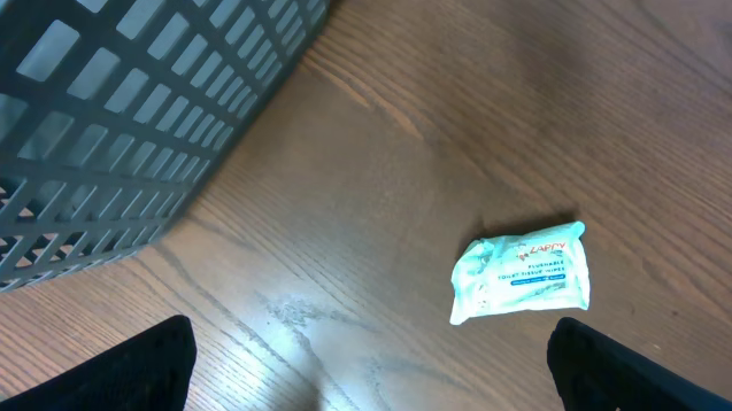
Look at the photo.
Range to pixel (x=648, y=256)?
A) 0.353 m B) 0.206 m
A
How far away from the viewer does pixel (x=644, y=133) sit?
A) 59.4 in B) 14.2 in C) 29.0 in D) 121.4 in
B
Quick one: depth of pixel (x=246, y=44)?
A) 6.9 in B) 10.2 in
B
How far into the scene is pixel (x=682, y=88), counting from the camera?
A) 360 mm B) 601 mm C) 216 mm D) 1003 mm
A
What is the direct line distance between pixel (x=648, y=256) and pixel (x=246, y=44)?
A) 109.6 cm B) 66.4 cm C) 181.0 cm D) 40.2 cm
D
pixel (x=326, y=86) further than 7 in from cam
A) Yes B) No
A
